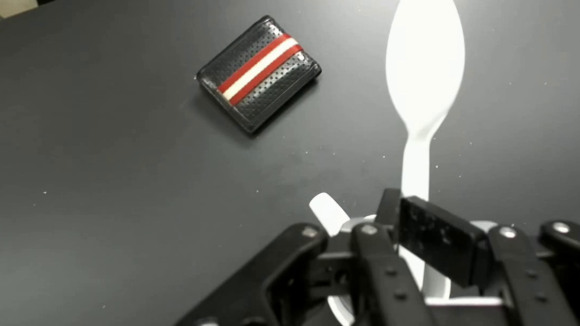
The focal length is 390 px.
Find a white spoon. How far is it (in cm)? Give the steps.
Pixel: (425, 47)
Edge pixels: (387, 82), (458, 90)
Size in the image = √((458 - 387)² + (90 - 82)²) = 71 px
Real size ≈ 3.4 cm
Depth = focal length · real size / size in the image = 390 · 3.4 / 71 = 18.7 cm
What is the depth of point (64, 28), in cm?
45.1
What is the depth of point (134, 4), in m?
0.459
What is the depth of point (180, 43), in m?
0.447
